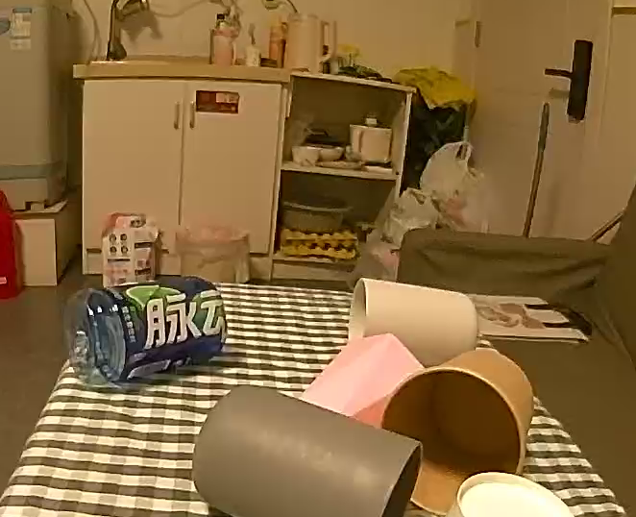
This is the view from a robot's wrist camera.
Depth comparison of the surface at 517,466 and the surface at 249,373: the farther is the surface at 249,373.
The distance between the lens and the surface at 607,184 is 1.56 m.
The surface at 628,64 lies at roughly 1.46 m from the camera.
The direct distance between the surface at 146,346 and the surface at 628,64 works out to 1.60 m.
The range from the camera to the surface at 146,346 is 0.39 m.
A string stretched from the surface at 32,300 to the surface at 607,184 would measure 1.84 m.
